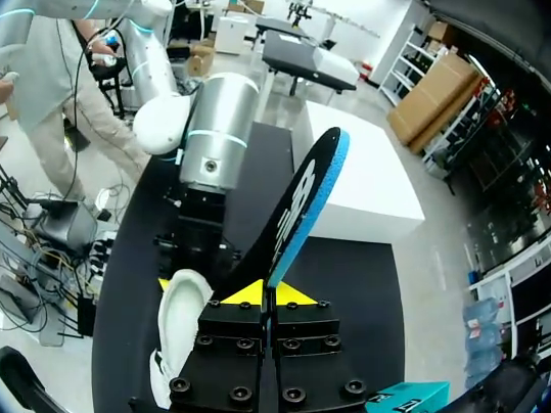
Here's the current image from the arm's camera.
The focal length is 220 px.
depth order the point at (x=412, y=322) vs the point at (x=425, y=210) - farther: point at (x=425, y=210)
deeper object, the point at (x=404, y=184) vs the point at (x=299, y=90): point at (x=299, y=90)
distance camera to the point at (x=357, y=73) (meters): 1.25
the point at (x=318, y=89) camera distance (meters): 2.82
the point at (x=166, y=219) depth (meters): 0.43
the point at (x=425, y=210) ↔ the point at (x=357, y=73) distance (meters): 1.74
